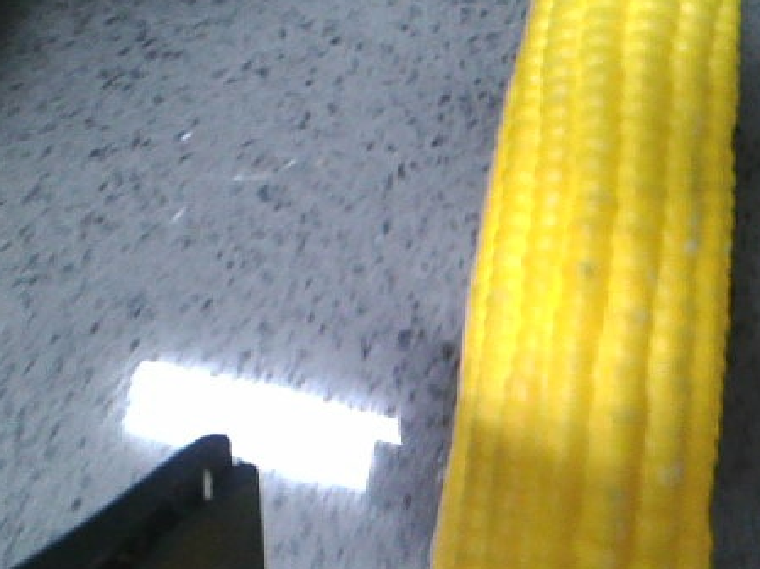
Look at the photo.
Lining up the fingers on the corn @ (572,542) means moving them 0.008 metres to the right and 0.021 metres down.
